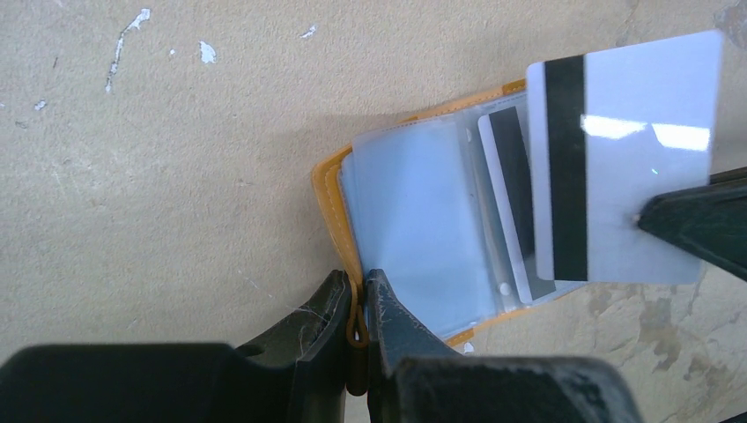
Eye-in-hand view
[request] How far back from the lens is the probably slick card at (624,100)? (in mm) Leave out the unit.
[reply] 122
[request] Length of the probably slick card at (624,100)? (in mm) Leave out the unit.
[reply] 81
